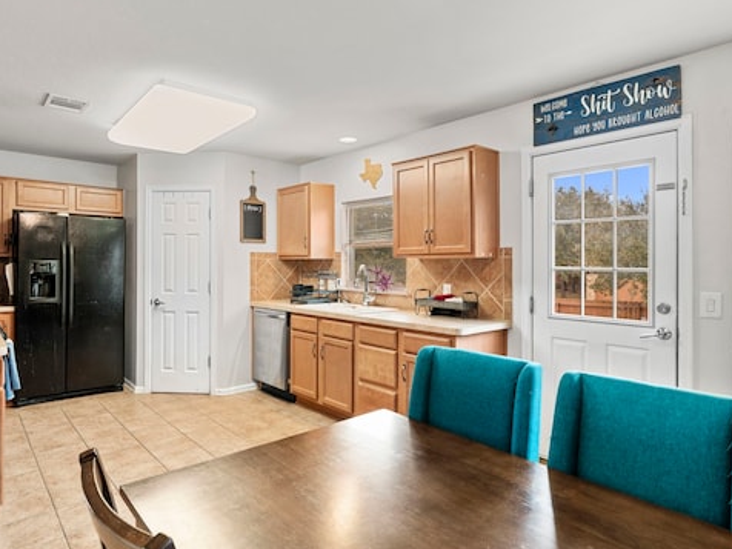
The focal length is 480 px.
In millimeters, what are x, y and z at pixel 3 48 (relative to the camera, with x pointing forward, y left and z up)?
(2416, 1902, 1187)

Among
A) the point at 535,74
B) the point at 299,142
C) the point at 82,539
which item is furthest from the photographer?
the point at 299,142

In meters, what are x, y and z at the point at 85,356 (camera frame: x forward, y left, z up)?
(4.55, 2.71, -0.78)

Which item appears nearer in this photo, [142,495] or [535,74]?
[142,495]

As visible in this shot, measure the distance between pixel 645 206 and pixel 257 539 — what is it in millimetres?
2725

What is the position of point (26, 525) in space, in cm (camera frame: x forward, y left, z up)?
(238, 170, -126)

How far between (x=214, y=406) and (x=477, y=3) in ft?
12.4

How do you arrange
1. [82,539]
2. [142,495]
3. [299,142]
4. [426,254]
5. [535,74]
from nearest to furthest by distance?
[142,495] < [82,539] < [535,74] < [426,254] < [299,142]

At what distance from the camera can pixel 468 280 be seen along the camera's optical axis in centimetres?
372

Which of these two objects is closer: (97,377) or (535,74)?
(535,74)

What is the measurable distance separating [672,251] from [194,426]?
349 cm

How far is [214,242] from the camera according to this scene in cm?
476

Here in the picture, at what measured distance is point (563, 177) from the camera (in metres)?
3.15

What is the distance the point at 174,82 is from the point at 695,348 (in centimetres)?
330

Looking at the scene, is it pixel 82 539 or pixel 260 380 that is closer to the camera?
pixel 82 539

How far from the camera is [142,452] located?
327 cm

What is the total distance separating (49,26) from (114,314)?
3.13 metres

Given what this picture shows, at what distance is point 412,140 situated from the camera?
410 centimetres

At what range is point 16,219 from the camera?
4.22 m

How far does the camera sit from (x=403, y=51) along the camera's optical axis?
2556 mm

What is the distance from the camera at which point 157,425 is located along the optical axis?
382 cm

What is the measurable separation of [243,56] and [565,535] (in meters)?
2.56

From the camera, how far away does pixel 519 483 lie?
123 centimetres
